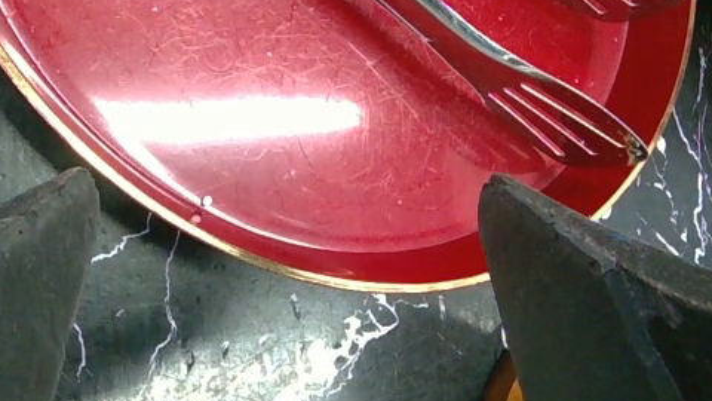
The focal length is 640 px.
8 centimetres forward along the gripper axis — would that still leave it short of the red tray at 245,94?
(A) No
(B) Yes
(A) No
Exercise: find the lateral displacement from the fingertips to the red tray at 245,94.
0.014 metres left.
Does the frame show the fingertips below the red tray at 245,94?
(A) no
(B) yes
(B) yes
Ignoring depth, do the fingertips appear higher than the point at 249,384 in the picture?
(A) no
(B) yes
(B) yes
